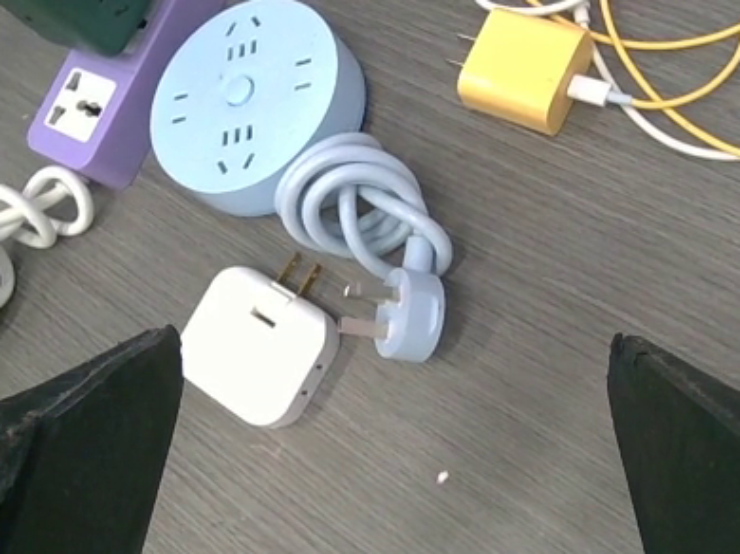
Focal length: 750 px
Which side of the yellow plug needs a block so the dark green adapter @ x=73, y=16 can't slide sideways into it, right or left, from the camera's view?

left

For a vector drawn from the yellow plug to the purple power strip in image coordinates, does its horizontal component point right or left?

left

Would a sideways shift to the camera's right take the gripper toward or away from the purple power strip?

away from

If this photo were rotated 180 degrees, which would then sit nearer the bottom edge, the dark green adapter or the purple power strip?

the dark green adapter

If the wrist turned the camera away from the dark green adapter, would it be turning left or right?

right

